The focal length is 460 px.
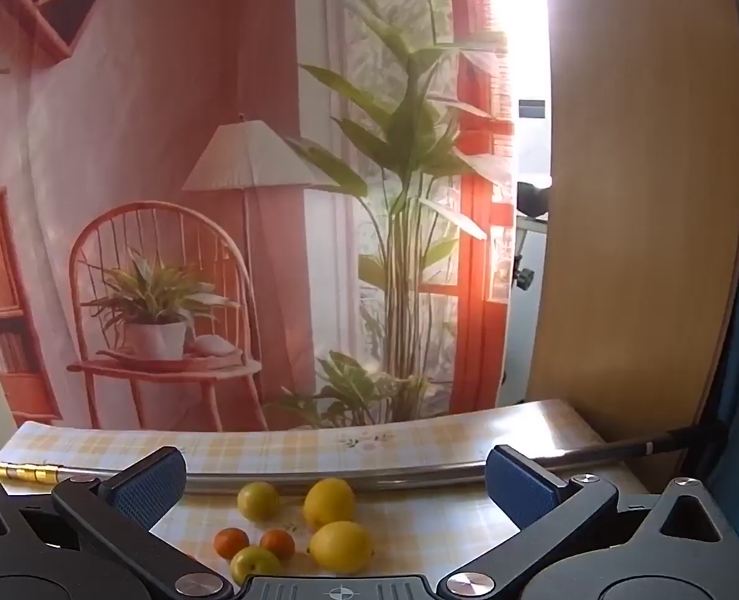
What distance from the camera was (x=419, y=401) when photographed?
1.021 m

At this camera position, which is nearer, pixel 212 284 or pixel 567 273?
pixel 567 273

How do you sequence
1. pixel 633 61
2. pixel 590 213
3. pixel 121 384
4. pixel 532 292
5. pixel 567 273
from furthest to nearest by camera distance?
pixel 532 292, pixel 121 384, pixel 567 273, pixel 590 213, pixel 633 61

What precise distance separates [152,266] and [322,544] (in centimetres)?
71.1

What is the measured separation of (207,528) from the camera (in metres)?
0.468

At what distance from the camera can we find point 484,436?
2.163ft

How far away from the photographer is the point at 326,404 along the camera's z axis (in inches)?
40.46

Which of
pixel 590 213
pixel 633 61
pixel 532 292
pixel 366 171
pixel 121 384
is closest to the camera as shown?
pixel 633 61

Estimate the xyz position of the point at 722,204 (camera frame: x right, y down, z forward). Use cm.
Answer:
(49.3, -14.5, 49.8)

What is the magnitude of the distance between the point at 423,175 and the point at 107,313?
746mm

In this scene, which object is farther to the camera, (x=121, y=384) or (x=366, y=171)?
(x=121, y=384)

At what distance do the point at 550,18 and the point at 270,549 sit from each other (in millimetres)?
894

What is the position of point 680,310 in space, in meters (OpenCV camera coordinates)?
(0.462, 0.005, 0.576)

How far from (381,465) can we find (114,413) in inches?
30.59

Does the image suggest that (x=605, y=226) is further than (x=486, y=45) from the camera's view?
No

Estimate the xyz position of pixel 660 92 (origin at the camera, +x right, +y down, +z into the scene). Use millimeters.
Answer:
(434, -316, 539)

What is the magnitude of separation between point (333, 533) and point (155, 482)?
1.199ft

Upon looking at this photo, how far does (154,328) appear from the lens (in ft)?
3.105

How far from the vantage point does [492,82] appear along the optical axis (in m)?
0.815

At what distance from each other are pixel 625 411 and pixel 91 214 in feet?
3.623

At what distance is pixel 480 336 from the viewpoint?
0.986 meters

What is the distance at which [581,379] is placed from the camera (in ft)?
2.468

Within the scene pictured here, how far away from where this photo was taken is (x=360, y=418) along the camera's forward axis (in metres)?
1.028
